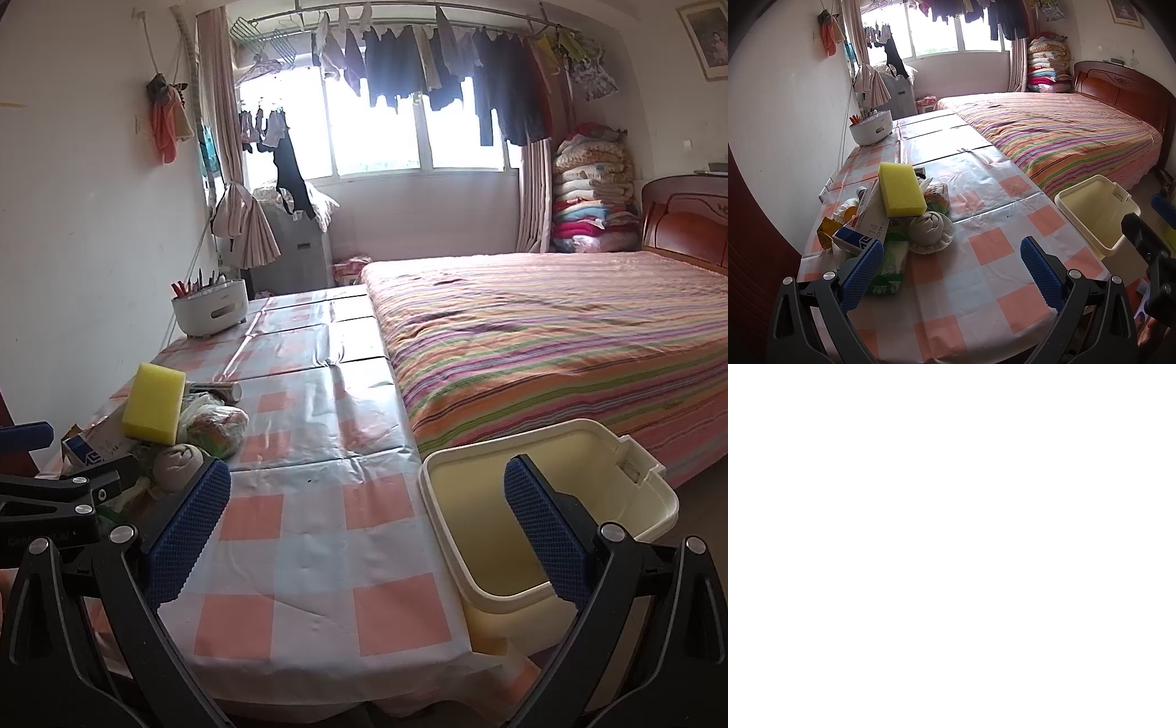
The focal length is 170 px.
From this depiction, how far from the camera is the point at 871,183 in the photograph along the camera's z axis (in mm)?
448

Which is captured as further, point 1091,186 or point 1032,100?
point 1032,100

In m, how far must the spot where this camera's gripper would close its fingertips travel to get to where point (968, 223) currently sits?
0.168

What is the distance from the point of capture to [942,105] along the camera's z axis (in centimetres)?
133.9

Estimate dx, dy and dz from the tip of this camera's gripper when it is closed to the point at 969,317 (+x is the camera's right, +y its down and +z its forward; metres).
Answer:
(0.021, 0.123, 0.039)

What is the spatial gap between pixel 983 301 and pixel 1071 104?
158.2 centimetres

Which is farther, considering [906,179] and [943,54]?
[943,54]

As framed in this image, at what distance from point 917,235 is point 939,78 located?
2.736 m

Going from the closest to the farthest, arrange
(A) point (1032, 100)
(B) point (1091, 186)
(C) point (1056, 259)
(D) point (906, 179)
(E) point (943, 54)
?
(C) point (1056, 259) → (D) point (906, 179) → (B) point (1091, 186) → (A) point (1032, 100) → (E) point (943, 54)

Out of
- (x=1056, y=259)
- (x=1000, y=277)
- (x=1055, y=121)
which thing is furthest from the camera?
(x=1055, y=121)

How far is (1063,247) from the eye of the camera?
0.219 metres

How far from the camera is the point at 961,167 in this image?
44.5 cm

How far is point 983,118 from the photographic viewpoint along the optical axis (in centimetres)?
78.0

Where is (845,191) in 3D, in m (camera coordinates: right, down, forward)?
(-0.313, 0.003, 0.435)

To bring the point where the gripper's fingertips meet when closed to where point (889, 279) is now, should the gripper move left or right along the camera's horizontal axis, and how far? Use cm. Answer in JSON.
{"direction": "left", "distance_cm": 8.2}

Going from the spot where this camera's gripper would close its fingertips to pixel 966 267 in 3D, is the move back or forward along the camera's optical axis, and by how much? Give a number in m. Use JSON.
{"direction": "forward", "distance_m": 0.099}

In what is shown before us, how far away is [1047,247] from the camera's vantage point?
228 millimetres

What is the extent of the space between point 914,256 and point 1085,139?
692 mm

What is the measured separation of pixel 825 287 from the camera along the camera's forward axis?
53 millimetres

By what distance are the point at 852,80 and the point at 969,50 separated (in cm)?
193.4

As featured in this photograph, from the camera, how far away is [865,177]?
1.563ft

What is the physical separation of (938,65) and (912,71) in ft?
1.818

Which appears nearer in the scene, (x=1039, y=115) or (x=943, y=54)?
(x=1039, y=115)

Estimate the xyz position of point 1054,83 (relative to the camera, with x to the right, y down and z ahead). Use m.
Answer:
(1.482, -1.557, 1.813)

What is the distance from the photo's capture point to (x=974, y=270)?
0.731ft

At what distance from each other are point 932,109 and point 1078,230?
95.85 inches

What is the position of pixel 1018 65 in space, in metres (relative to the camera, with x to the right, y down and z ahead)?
(1.120, -2.078, 2.163)
